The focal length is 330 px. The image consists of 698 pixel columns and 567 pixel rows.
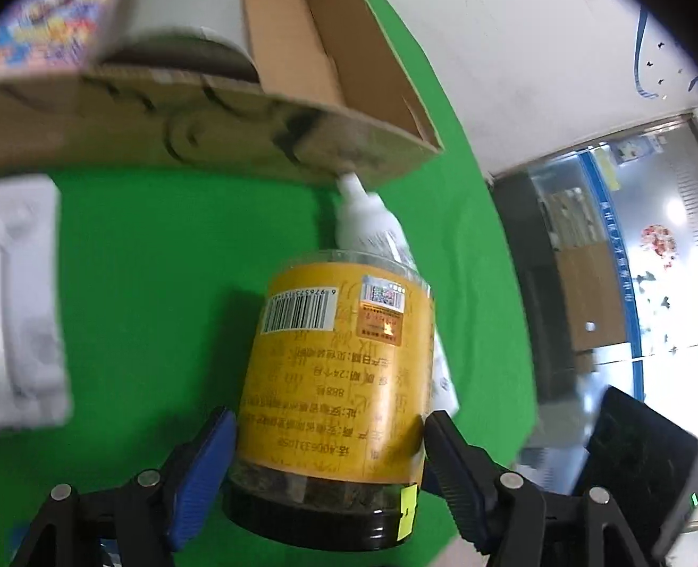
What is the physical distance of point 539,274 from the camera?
2001 millimetres

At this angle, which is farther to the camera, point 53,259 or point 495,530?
point 53,259

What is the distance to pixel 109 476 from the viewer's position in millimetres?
92

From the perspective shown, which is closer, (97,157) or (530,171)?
(97,157)

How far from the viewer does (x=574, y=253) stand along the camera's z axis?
1805 millimetres

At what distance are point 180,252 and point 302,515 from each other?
129 millimetres

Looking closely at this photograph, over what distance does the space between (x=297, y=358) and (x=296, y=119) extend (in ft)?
0.36

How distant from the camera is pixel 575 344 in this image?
5.911ft

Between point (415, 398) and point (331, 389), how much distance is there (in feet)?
0.11

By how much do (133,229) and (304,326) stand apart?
0.10m

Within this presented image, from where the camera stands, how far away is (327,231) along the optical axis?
0.22 m

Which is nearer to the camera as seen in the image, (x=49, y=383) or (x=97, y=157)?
(x=49, y=383)

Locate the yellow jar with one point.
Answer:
(344, 383)

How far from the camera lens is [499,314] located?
1.432 ft

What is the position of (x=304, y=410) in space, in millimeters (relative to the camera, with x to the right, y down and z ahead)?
(-14, 42, 101)

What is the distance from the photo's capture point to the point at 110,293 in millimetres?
116

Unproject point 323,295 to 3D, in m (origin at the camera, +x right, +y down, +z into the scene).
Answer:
(-0.009, 0.004, 0.119)

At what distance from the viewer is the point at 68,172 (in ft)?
0.35
